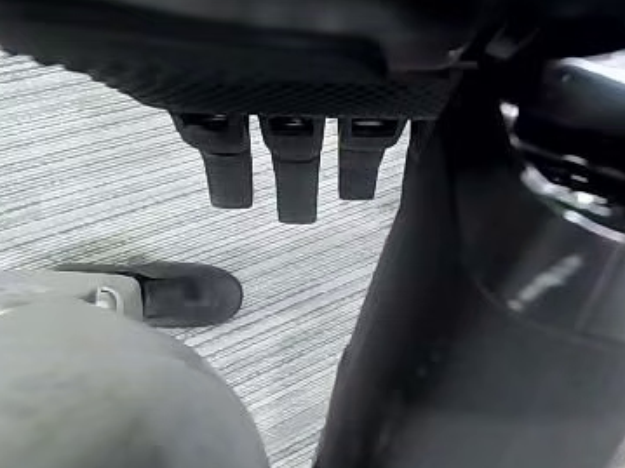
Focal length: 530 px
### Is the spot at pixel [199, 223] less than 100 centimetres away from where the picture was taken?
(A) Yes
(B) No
A

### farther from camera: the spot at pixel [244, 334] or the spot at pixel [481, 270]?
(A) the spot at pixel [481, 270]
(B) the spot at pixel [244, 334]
B

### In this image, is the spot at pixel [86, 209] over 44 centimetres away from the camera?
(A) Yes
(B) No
A

